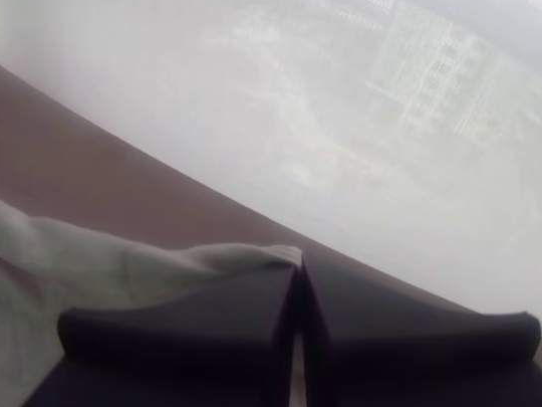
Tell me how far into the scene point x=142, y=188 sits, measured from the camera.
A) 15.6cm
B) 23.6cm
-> B)
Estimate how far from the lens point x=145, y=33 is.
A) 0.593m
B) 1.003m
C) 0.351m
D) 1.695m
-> C)
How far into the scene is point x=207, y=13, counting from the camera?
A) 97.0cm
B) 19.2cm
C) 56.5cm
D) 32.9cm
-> D)
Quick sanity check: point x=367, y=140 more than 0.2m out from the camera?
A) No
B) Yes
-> B)
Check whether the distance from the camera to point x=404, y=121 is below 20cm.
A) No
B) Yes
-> A)
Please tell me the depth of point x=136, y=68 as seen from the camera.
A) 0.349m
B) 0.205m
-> A)
